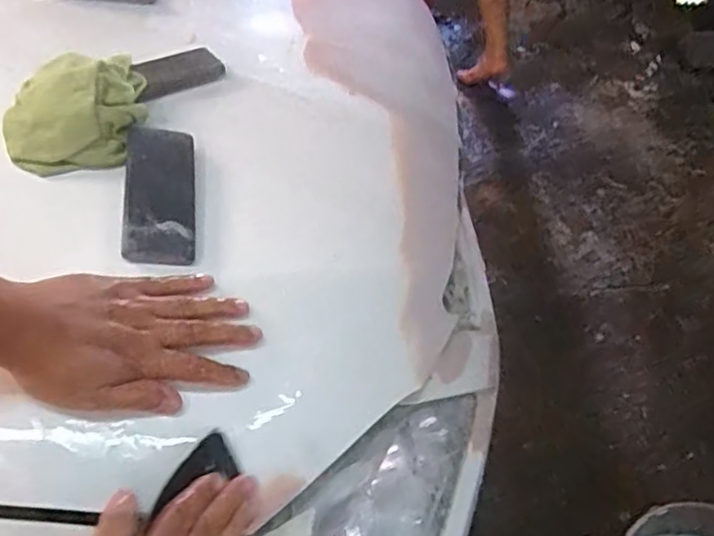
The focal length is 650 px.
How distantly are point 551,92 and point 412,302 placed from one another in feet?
7.75

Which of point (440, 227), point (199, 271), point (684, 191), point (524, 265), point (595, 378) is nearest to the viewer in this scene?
point (199, 271)

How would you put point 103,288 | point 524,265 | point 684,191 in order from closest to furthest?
point 103,288 < point 524,265 < point 684,191

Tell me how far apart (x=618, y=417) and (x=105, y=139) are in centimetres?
156.5

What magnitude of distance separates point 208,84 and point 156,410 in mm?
371

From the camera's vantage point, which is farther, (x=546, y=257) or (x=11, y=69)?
(x=546, y=257)

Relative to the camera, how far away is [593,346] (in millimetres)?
1861

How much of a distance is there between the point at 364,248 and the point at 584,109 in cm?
229.0

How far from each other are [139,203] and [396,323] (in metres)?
0.27

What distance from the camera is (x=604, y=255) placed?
2.06 m

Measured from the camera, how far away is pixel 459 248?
1.04 metres

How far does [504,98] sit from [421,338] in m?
2.21

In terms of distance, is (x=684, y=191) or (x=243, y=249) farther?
(x=684, y=191)

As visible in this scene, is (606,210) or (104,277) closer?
(104,277)

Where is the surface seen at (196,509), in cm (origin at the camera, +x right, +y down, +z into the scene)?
(-11.0, 16.5, 44.2)

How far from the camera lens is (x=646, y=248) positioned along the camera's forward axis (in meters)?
2.10

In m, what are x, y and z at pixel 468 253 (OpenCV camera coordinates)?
(0.183, -0.024, 1.065)

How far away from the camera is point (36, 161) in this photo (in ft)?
1.81

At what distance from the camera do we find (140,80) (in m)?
0.63

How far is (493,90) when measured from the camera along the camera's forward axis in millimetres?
2762

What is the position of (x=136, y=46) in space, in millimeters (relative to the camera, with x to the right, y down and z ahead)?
(-228, -229, 672)

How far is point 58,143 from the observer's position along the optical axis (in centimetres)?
55.0

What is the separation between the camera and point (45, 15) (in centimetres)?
70.0
